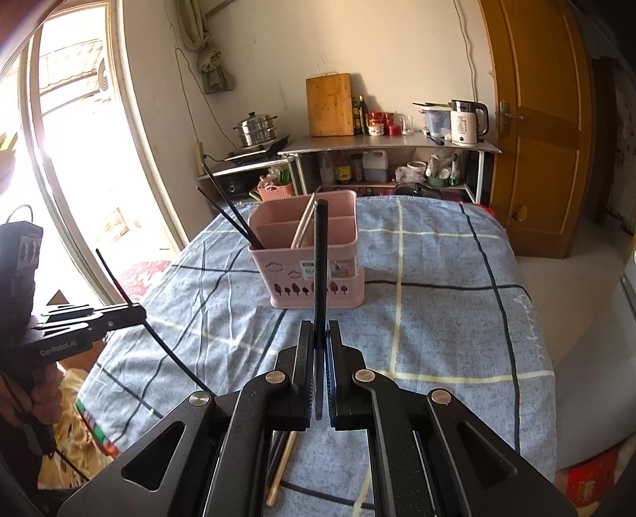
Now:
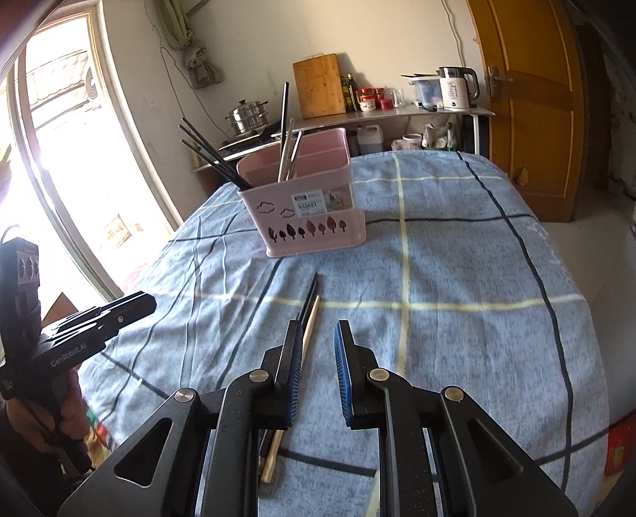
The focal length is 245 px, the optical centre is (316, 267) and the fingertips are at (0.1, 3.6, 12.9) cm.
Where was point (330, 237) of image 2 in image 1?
[331, 297]
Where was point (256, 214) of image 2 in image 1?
[264, 271]
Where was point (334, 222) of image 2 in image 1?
[337, 286]
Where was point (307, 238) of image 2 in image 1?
[310, 296]
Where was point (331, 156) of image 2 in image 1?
[340, 224]
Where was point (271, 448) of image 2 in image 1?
[275, 478]
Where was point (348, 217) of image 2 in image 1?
[350, 284]
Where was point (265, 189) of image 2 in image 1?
[275, 252]
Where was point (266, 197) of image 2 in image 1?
[275, 259]
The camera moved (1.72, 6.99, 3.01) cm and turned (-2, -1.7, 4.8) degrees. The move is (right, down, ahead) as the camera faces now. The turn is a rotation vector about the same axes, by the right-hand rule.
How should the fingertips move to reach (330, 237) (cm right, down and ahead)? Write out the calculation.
In image 1: (331, 297)
Lens distortion: small
Corrected for the turn = (331, 297) rotated by (2, 1.7, -4.8) degrees = (340, 287)
Shift in y = 287 - 237 = 50 px
Pixels from centre = 287 - 267 = 20 px
Depth = (focal length * move down - pixels from centre * move ahead) / shift = (245 * 6.99 - 20 * 3.01) / 50 = (1712.55 - 60.2) / 50 = 1652.35 / 50 = 33.0 cm
Right of the camera = (x - centre x) * depth / focal length = (330 - 316) * 33.0 / 245 = 1.9 cm
Down from the camera = (y - centre y) * depth / focal length = (237 - 267) * 33.0 / 245 = -4.0 cm
Offset = (right, down, depth) - fingertips = (1.9, -4.0, 33.0) - (0.1, 3.6, 12.9) = (1.8, -7.6, 20.1) cm
Between the fingers? no
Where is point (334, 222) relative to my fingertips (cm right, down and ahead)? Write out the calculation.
In image 1: (337, 286)
Lens distortion: small
Corrected for the turn = (337, 286) rotated by (2, 1.7, -4.8) degrees = (345, 275)
Shift in y = 275 - 222 = 53 px
Pixels from centre = 275 - 267 = 8 px
Depth = (focal length * move down - pixels from centre * move ahead) / shift = (245 * 6.99 - 8 * 3.01) / 53 = (1712.55 - 24.08) / 53 = 1688.47 / 53 = 31.9 cm
Right of the camera = (x - centre x) * depth / focal length = (334 - 316) * 31.9 / 245 = 2.3 cm
Down from the camera = (y - centre y) * depth / focal length = (222 - 267) * 31.9 / 245 = -5.9 cm
Offset = (right, down, depth) - fingertips = (2.3, -5.9, 31.9) - (0.1, 3.6, 12.9) = (2.2, -9.5, 19.0) cm
Between the fingers? no
